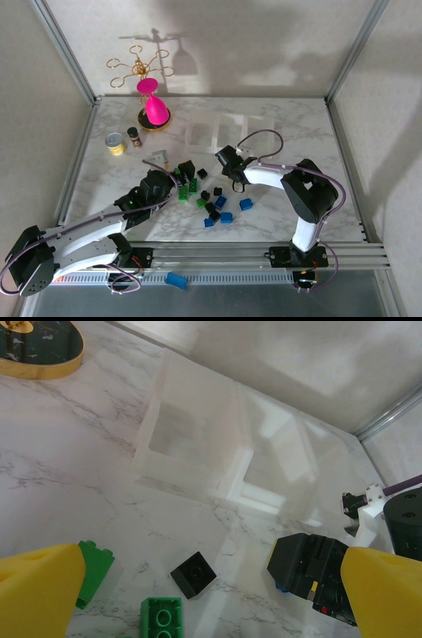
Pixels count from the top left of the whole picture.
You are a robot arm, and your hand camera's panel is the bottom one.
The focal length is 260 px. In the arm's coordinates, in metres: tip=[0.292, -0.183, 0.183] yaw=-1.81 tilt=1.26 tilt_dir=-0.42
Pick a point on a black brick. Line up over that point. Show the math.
Black brick: at (193, 574)
Spot straight below the gripper: (107, 630)
Error right in the picture ≈ 0.065 m
Error up in the picture ≈ 0.052 m
Picture right, in the arm's axes = (cos(yaw), sin(yaw)) = (cos(-1.81), sin(-1.81)) = (-0.237, -0.972)
Picture up, in the arm's axes = (-sin(yaw), cos(yaw)) = (0.972, -0.237)
Move = error right × picture right + error up × picture up = 0.065 × (-0.237, -0.972) + 0.052 × (0.972, -0.237) = (0.035, -0.076) m
New position = tip + move = (0.292, -0.183) + (0.035, -0.076) = (0.327, -0.259) m
Length of the move = √(0.035² + (-0.076)²) = 0.084 m
Lined up already (within 0.02 m)? 0.084 ≥ 0.02, so no
